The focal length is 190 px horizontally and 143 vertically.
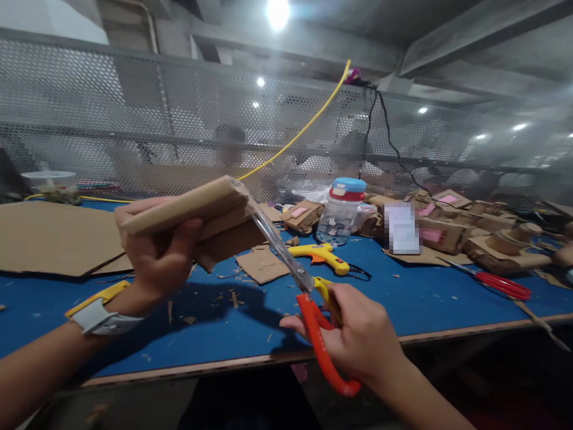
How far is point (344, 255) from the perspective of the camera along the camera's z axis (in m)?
0.437

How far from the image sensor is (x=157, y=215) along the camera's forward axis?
144 millimetres

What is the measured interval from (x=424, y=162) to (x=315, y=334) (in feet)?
2.922

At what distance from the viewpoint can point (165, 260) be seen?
0.539 ft

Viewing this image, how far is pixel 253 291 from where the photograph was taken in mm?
295

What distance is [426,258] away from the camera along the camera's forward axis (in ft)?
1.435

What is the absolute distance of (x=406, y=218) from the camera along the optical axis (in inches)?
17.54

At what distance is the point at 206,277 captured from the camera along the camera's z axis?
319 mm

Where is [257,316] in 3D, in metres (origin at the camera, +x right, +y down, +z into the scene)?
(-0.040, 0.182, 0.252)

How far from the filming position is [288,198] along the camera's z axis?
783 mm

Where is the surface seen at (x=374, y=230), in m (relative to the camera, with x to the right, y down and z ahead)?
(0.239, 0.057, 0.514)

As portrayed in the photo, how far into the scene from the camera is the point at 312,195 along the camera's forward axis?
67.1 centimetres

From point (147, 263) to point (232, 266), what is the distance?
20.3 centimetres

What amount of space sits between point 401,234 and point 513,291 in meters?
0.215

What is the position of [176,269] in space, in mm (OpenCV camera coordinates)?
(-101, 66, 173)
